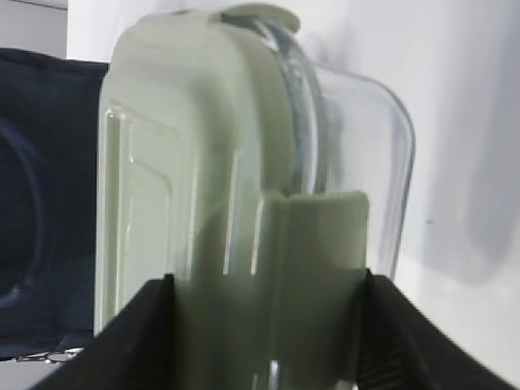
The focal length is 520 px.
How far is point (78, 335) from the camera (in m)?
0.407
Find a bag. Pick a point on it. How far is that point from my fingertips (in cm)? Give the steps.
Where the fingertips would meet: at (263, 305), depth ~ 12.1 cm
Bag: at (13, 114), depth ~ 35.7 cm
Forward = object depth - fingertip depth = 35.7 - 12.1 = 23.6 cm
Right of the fingertips ~ -17.3 cm
Down from the fingertips ~ -8.1 cm
Straight-line distance = sqrt(forward**2 + right**2 + down**2) = sqrt(23.6**2 + (-17.3)**2 + (-8.1)**2) = 30.4 cm
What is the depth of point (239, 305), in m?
0.095
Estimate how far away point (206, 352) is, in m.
0.103
